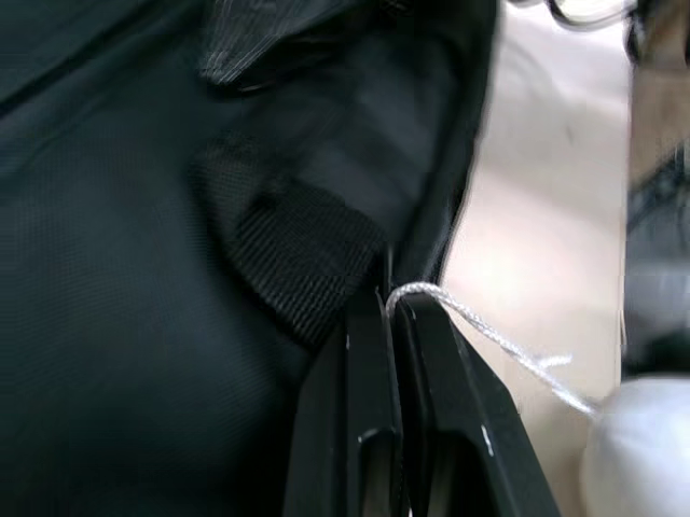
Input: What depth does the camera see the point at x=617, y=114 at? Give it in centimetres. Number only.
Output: 23.6
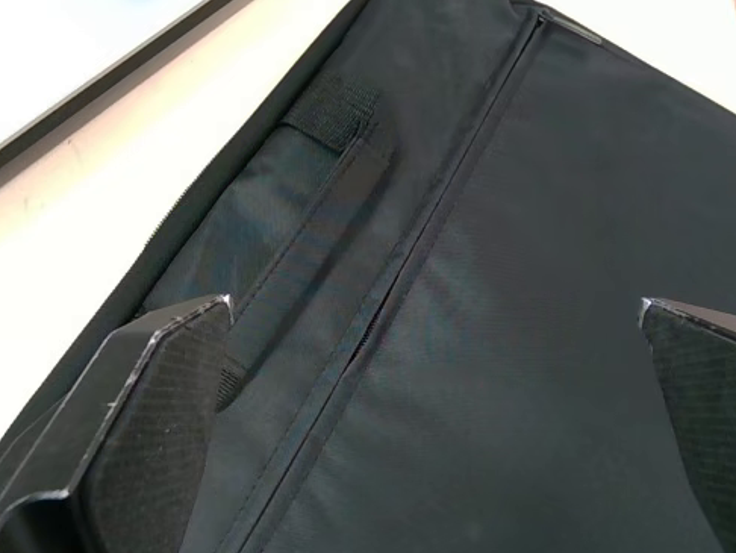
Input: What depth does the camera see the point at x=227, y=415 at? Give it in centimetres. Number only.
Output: 22.8
